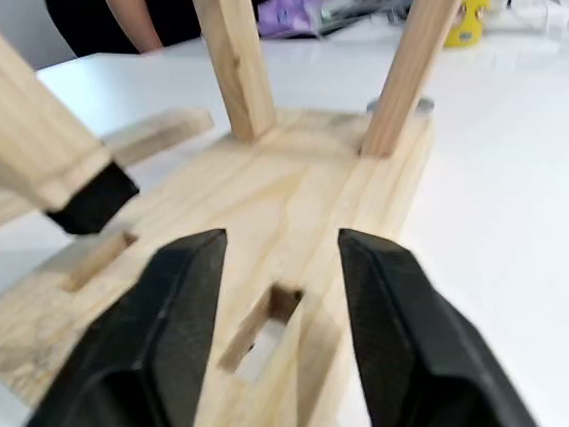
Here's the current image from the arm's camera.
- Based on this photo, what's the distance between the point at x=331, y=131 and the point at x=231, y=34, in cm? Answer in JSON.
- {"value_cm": 8.4}
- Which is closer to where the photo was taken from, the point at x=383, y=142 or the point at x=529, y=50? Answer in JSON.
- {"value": "point at x=383, y=142"}
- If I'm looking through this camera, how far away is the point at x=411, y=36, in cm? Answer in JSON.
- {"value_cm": 15.7}
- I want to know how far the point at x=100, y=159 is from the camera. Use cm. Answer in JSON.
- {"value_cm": 12.1}
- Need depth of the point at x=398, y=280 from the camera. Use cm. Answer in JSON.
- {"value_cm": 6.5}
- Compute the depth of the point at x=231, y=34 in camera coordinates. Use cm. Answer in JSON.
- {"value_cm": 18.5}
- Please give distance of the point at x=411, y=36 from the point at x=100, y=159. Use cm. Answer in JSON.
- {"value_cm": 15.1}
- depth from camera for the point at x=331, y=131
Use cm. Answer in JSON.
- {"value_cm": 21.6}
